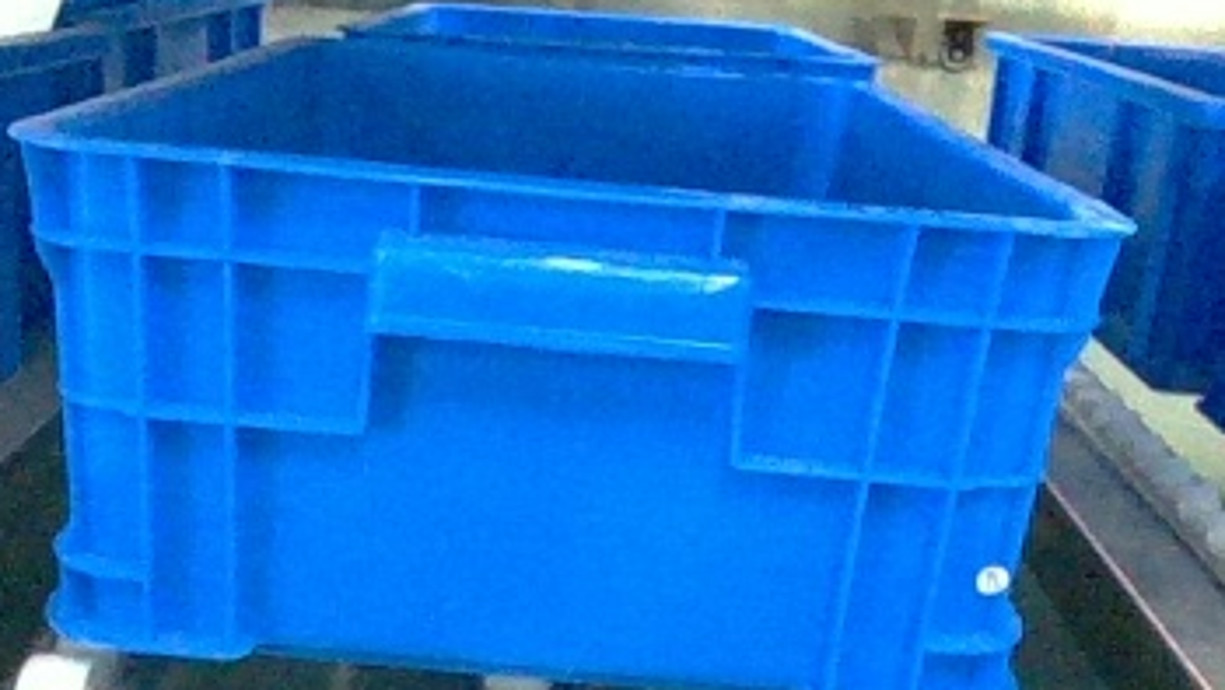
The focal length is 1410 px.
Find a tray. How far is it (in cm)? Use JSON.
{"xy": [547, 495], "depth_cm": 41.1}
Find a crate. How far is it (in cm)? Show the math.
Pixel: (554, 397)
Opposite edges: (59, 304), (1059, 398)
Apparent size = sqrt((1059 - 59)^2 + (398 - 304)^2) = 1004 px
Physical size ≈ 28.4 cm
Depth = focal length * physical size / apparent size = 1410 * 28.4 / 1004 = 39.9 cm
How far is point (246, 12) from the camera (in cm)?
99.5
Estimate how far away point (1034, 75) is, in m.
1.05
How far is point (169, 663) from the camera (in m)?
0.48
